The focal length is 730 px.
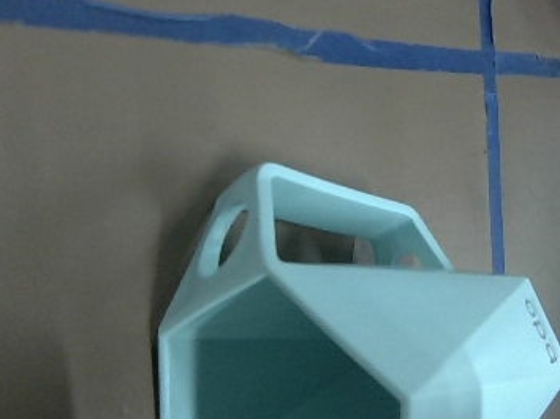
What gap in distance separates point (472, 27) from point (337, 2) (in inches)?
3.29

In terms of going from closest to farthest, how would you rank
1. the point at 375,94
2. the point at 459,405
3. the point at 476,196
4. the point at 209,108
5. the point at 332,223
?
1. the point at 459,405
2. the point at 209,108
3. the point at 332,223
4. the point at 375,94
5. the point at 476,196

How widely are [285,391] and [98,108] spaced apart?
0.315ft

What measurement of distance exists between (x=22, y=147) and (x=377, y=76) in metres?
0.129

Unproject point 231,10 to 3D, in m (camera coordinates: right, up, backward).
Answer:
(-0.013, 0.056, -0.212)

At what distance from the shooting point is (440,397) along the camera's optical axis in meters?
0.150

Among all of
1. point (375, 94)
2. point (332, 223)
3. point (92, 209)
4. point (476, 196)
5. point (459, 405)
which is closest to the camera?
point (459, 405)

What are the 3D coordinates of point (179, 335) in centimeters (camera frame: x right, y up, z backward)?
(-2.5, -3.2, -18.8)

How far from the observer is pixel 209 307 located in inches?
6.94

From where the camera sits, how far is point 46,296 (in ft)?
0.566

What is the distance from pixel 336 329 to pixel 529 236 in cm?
21.0

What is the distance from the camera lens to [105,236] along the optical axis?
183 millimetres

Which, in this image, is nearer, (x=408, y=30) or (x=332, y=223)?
(x=332, y=223)

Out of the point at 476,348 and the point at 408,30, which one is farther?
the point at 408,30

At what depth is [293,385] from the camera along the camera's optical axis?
0.218 meters

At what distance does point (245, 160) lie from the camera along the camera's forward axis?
214 mm

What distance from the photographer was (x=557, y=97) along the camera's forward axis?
13.96 inches

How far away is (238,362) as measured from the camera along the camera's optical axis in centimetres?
20.4

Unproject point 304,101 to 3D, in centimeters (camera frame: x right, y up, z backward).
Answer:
(0.8, 3.4, -23.1)

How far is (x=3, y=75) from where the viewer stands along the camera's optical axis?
0.549 ft

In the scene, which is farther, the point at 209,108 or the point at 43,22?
the point at 209,108

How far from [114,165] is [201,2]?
0.053 m

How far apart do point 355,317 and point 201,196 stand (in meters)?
0.064
